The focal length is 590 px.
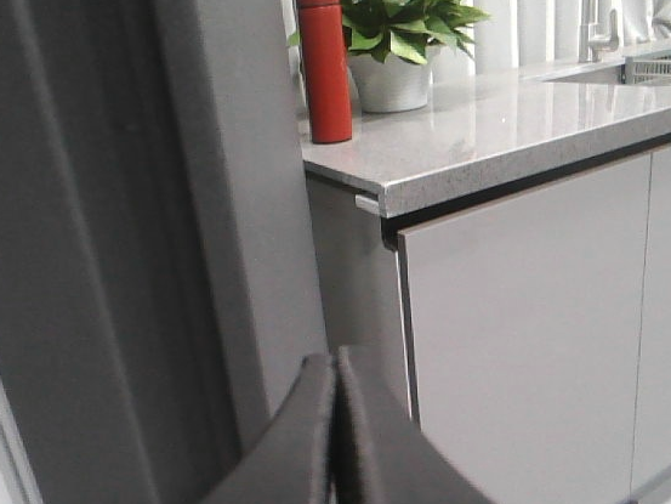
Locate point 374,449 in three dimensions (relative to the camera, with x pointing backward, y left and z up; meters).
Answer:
(-0.080, -0.005, -0.026)

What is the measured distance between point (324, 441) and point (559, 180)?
2.960 ft

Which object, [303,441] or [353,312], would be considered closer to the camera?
[303,441]

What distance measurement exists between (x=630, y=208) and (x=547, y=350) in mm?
282

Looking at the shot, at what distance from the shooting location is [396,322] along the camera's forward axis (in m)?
0.844

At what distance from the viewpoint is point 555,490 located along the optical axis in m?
1.173

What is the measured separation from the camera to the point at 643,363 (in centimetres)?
120.2

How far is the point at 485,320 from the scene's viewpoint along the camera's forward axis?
926 millimetres

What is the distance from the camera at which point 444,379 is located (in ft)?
3.002

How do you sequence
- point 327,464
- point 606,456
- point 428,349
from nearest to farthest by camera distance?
point 327,464, point 428,349, point 606,456

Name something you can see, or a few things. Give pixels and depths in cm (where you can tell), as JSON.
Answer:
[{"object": "sink", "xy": [661, 66]}, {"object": "potted plant", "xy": [393, 20], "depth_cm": 108.9}, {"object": "red bottle", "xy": [324, 63], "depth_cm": 95.0}, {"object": "stone countertop", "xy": [502, 131]}]

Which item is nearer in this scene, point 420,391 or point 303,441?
point 303,441

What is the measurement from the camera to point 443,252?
842 mm

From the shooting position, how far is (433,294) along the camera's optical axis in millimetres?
854

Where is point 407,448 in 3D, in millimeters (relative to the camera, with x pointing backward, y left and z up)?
(-80, -9, -26)

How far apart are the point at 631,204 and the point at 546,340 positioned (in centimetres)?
27.6

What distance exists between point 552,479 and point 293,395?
1212mm

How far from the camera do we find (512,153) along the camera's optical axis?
80.3 centimetres
